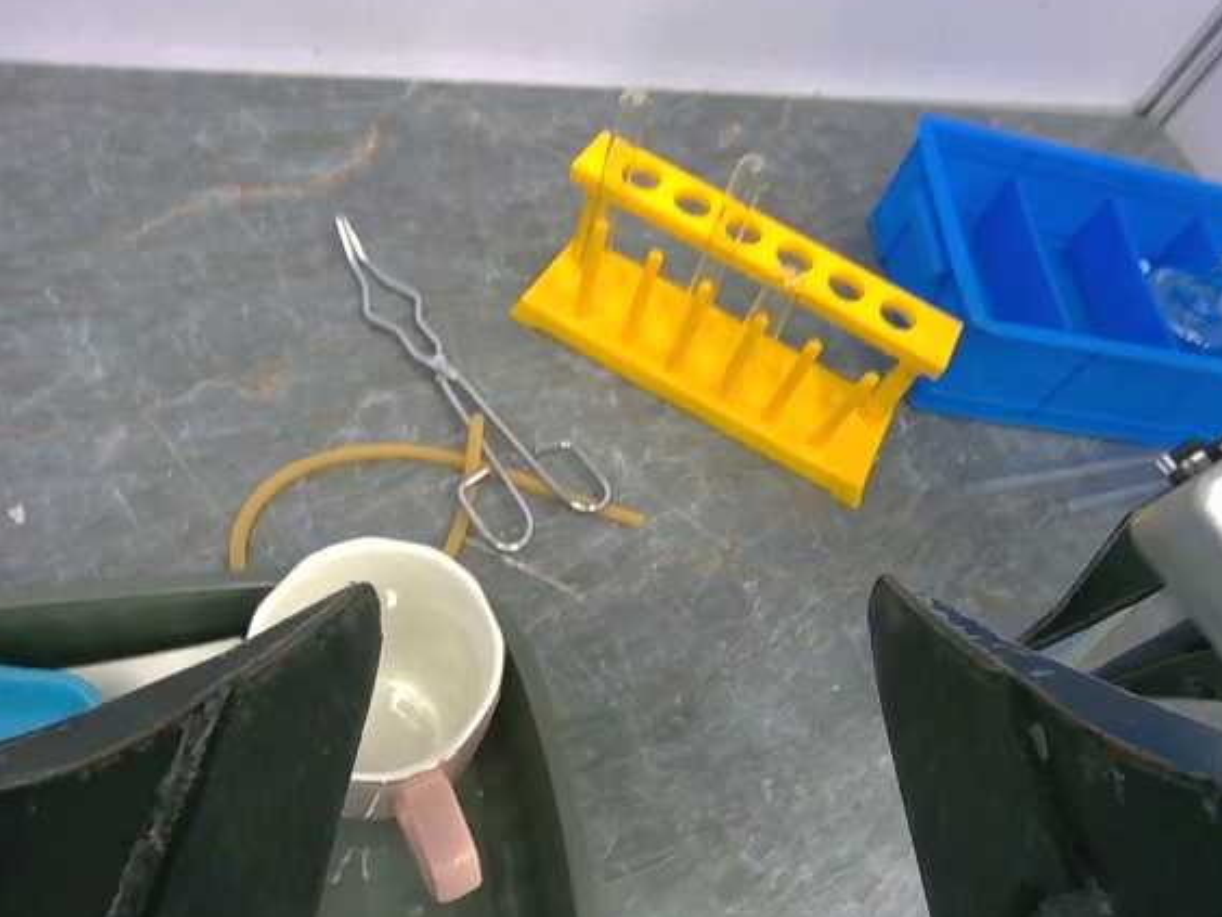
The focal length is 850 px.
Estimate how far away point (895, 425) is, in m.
0.543
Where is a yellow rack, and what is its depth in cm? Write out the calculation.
Position in the image: (817, 419)
Edges: (681, 407), (782, 225)
Apparent size = sqrt((782 - 681)^2 + (407 - 225)^2) = 208 px
True size: about 11.6 cm
Distance from the camera = focal length * true size / apparent size = 850 * 11.6 / 208 = 47.4 cm
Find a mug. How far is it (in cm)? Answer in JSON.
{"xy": [440, 634], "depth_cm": 30.4}
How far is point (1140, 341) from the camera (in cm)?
58.3
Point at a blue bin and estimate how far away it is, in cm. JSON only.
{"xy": [1023, 235], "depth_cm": 59.3}
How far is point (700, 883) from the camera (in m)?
0.375
